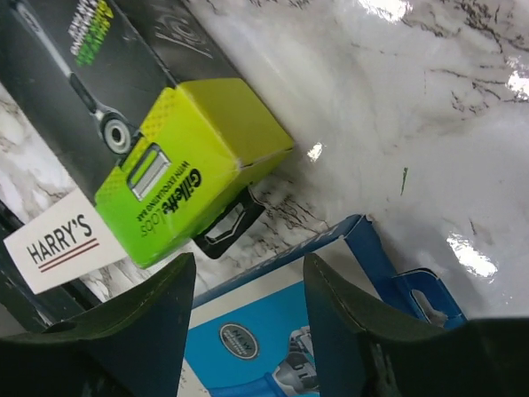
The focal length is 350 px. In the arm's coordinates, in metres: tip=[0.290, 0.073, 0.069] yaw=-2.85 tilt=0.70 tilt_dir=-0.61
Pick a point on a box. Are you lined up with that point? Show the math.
Box: at (158, 129)
Where the gripper would land if it went straight down: (299, 218)
Offset right in the picture ~ -0.048 m
Offset up in the picture ~ 0.053 m
Picture right, in the arm's axes = (cos(yaw), sin(yaw)) = (cos(-2.85), sin(-2.85)) = (-0.958, -0.287)
Picture up, in the arm's axes = (-sin(yaw), cos(yaw)) = (0.287, -0.958)
Move = offset right * picture right + offset up * picture up = -0.048 * (-0.958, -0.287) + 0.053 * (0.287, -0.958) = (0.061, -0.037) m
New position = tip + move = (0.290, 0.073) + (0.061, -0.037) = (0.351, 0.036) m
Distance to move = sqrt(0.061**2 + (-0.037)**2) = 0.071 m
Lined up (within 0.02 m)? 0.071 >= 0.02, so no
